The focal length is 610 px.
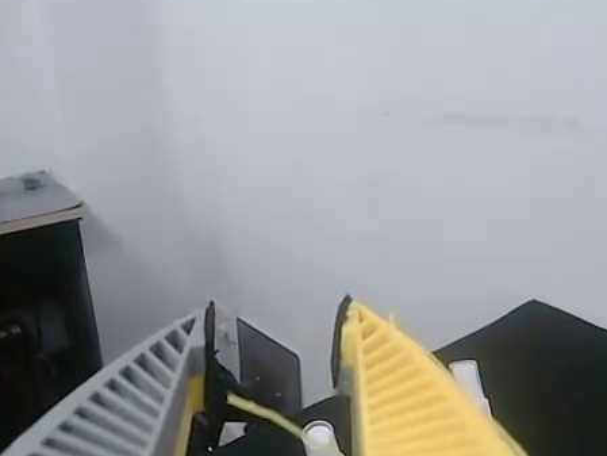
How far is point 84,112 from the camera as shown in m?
1.56

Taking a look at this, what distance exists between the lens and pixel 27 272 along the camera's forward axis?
1478mm

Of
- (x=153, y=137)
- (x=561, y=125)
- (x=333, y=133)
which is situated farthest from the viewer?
(x=153, y=137)

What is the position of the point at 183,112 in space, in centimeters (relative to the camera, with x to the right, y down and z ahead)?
(-28.3, -27.1, 142.8)

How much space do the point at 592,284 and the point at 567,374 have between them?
112mm

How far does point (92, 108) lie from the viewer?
157.4cm

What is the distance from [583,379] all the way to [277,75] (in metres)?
0.70

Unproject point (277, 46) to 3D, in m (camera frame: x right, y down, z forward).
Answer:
(-0.046, -0.326, 1.094)

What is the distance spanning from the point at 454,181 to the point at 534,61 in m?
0.20

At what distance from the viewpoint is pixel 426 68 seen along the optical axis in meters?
0.86

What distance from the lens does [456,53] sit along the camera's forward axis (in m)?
0.81

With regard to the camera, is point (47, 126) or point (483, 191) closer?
point (483, 191)

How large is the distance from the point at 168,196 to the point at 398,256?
2.665 ft

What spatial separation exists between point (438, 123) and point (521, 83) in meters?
0.14

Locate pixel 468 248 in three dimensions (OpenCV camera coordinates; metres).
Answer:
(0.232, 0.028, 0.879)

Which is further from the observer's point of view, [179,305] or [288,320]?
[179,305]

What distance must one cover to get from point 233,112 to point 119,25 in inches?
19.14

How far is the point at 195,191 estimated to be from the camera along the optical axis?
4.847 feet

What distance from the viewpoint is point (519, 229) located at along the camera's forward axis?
31.78 inches

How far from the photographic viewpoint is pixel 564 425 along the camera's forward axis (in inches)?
24.47

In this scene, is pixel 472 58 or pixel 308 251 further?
pixel 308 251

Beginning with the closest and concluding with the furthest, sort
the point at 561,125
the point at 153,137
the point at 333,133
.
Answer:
the point at 561,125 < the point at 333,133 < the point at 153,137

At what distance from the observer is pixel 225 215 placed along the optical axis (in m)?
1.40
